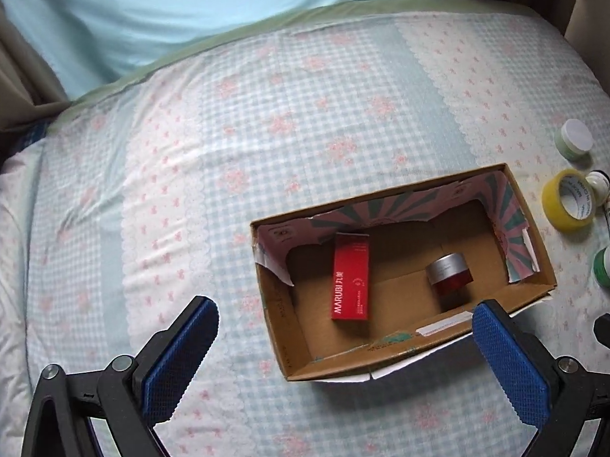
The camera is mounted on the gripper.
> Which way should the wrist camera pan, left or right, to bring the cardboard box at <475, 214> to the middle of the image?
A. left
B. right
B
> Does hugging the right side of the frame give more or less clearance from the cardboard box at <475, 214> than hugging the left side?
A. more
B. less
B
